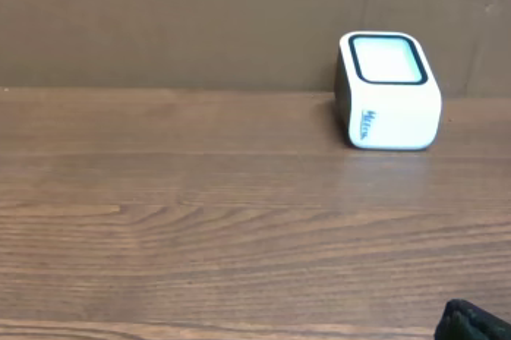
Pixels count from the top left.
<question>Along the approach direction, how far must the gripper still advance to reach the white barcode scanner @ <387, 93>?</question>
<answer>~37.9 cm</answer>
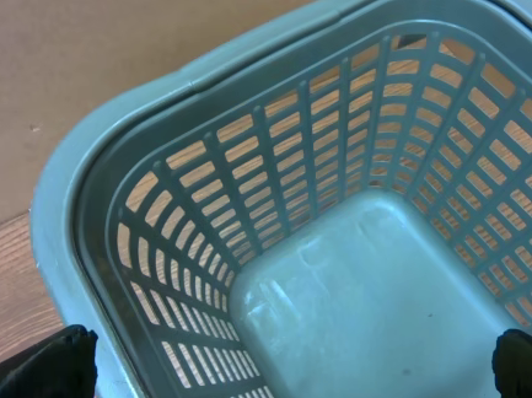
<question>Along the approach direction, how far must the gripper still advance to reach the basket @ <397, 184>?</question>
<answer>~34.1 cm</answer>
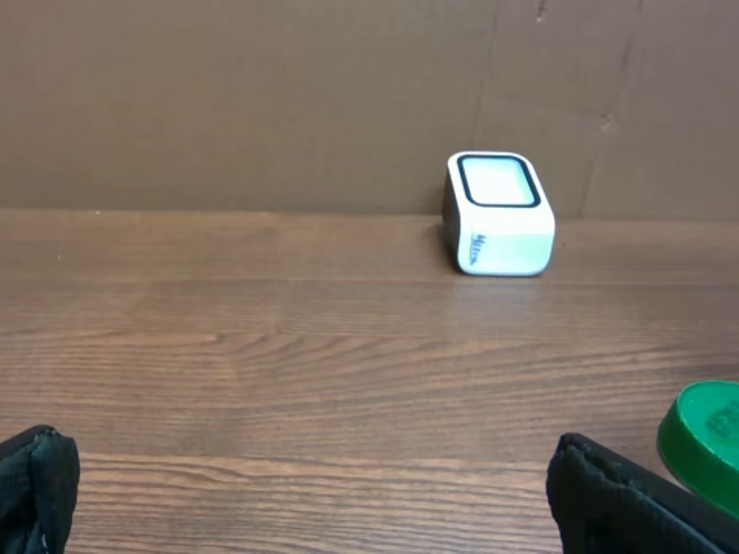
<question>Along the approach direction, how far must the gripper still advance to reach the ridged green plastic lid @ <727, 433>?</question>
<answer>~9.1 cm</answer>
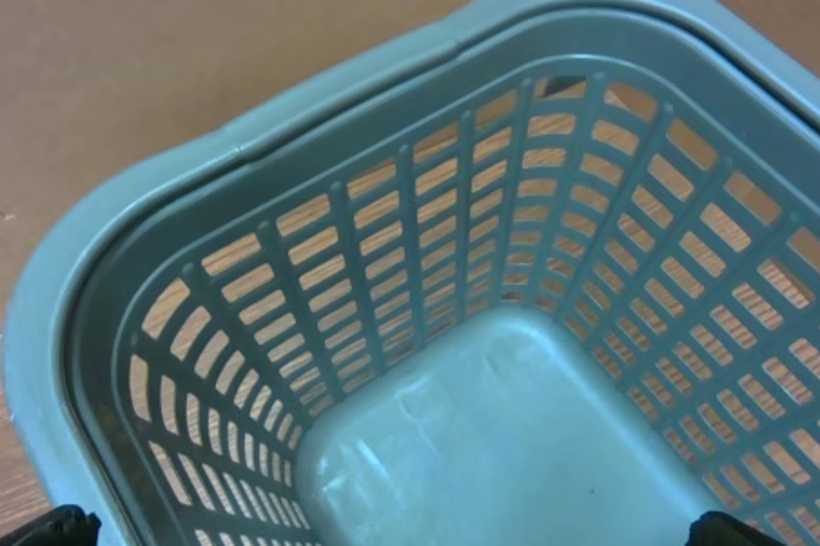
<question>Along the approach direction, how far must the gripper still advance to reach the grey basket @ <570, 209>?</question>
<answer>~28.1 cm</answer>
